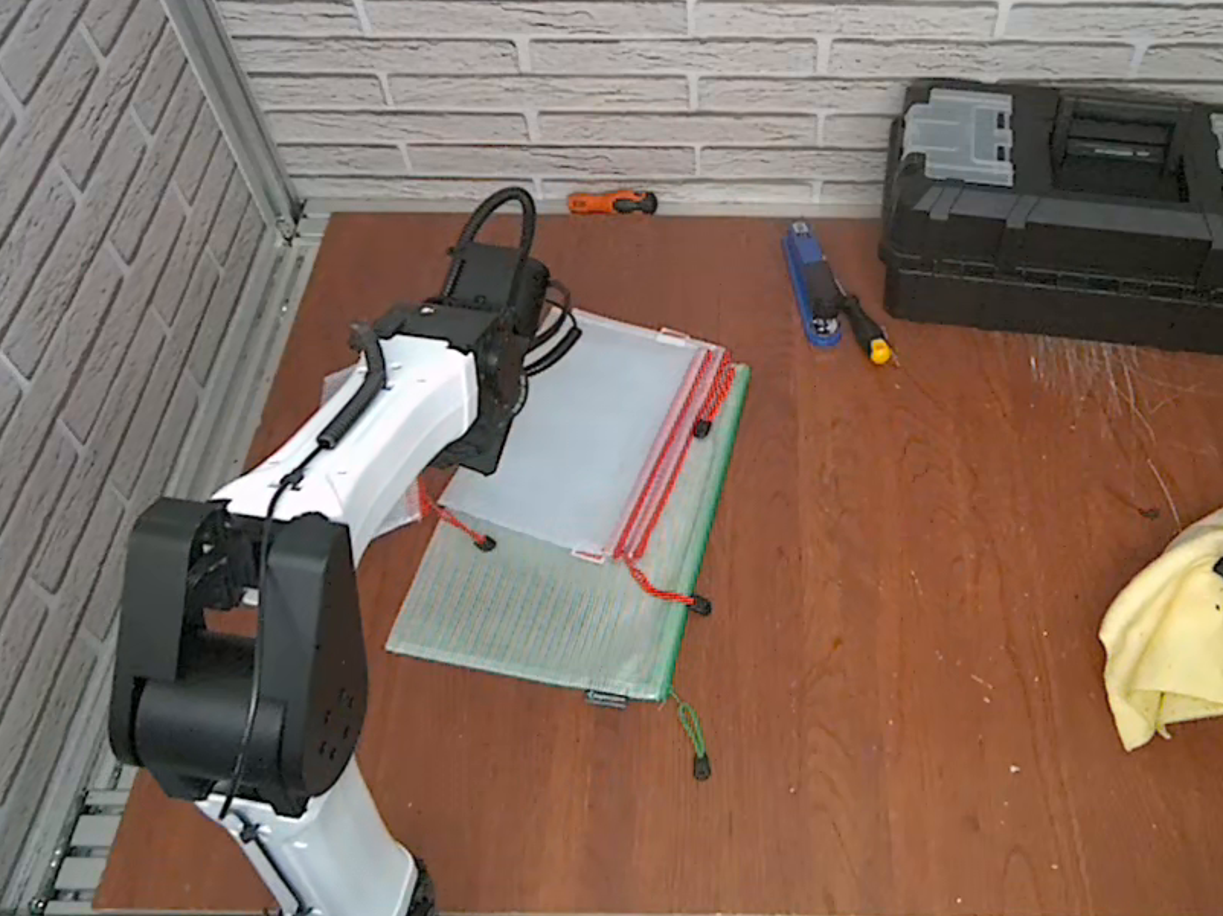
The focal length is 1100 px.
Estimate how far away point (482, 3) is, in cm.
106.9
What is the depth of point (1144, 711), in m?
0.863
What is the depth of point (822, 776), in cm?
85.3
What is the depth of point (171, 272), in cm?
104.3
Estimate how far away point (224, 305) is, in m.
1.159
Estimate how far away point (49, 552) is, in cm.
86.5
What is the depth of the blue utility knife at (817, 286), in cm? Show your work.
True size ≈ 14.4 cm
Opposite edges: (798, 220), (836, 351)
Size in the image = √((836 − 798)² + (351 − 220)²) = 136 px
Distance from the camera = focal length × true size ÷ size in the image = 1100 × 14.4 ÷ 136 = 116.5 cm
